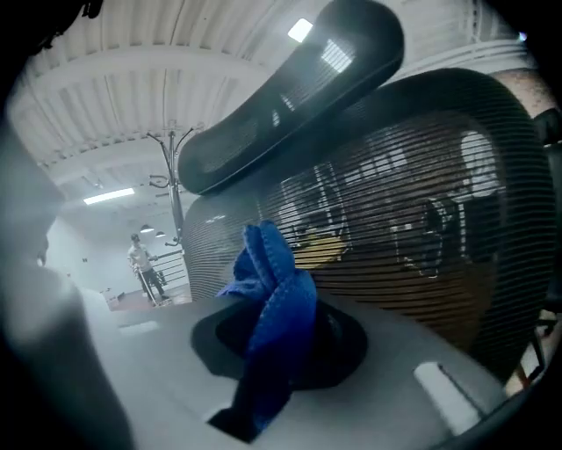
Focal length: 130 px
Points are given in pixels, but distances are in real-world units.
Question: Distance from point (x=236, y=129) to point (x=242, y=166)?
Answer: 0.07 m

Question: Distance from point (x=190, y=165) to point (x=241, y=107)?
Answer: 0.14 m

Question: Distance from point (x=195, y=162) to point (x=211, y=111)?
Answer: 2.39 m

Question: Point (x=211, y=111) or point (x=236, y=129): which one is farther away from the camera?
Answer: point (x=211, y=111)

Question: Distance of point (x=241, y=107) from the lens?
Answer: 0.17 m

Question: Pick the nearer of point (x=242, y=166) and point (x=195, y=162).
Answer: point (x=242, y=166)

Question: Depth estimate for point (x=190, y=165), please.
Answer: 0.21 m

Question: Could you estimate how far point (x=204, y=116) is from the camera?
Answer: 1.64 m

